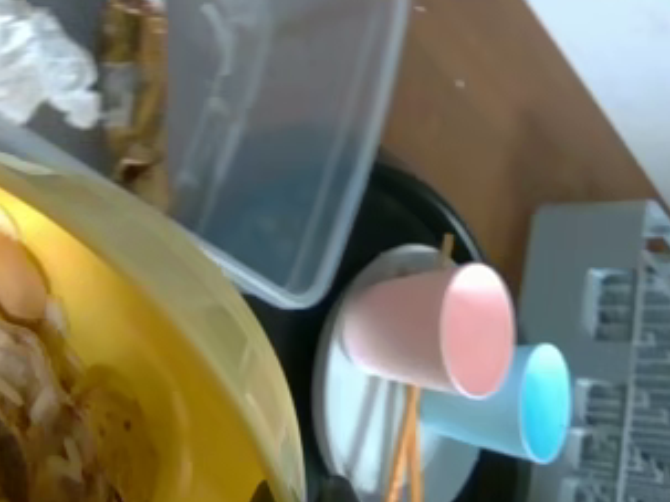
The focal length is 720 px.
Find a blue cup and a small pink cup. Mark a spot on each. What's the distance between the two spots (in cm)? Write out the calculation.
Blue cup: pixel (514, 423), depth ≈ 45.0 cm
Small pink cup: pixel (430, 321), depth ≈ 39.3 cm
Difference across the image ≈ 9.3 cm
Depth difference = 45.0 − 39.3 = 5.7 cm
Straight-line distance = √(difference across the image² + depth difference²) = √(9.3² + 5.7²) = 10.9 cm
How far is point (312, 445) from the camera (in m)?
0.433
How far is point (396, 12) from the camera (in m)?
0.346
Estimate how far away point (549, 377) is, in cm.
49.5
